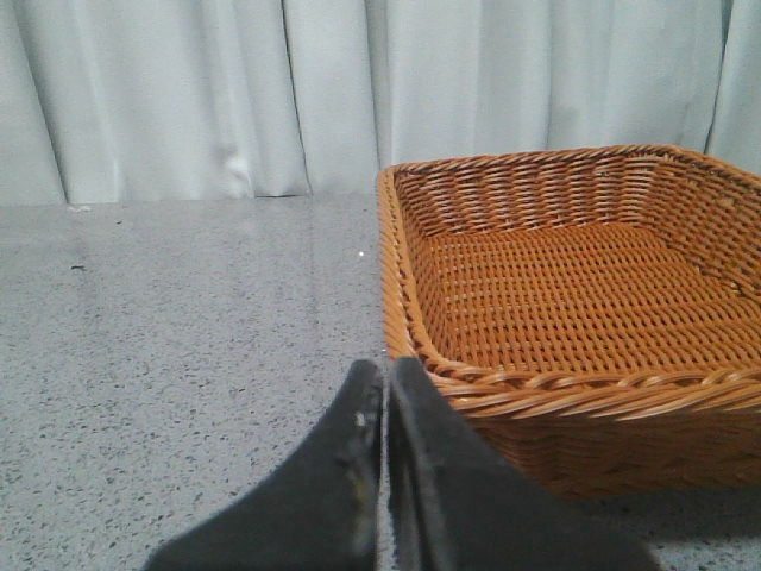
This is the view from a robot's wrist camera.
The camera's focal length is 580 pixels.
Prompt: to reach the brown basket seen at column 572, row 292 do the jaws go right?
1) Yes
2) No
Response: 1) Yes

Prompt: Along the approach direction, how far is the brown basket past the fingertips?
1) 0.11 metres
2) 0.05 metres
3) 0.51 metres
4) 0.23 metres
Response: 4) 0.23 metres

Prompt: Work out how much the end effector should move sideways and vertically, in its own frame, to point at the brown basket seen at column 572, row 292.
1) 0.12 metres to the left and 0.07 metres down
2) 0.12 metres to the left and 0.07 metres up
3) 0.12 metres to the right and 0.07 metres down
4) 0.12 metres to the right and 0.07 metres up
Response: 3) 0.12 metres to the right and 0.07 metres down

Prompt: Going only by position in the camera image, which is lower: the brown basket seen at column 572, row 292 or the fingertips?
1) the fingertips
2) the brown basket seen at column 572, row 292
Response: 1) the fingertips

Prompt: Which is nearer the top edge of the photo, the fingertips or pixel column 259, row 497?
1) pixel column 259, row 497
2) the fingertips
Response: 2) the fingertips

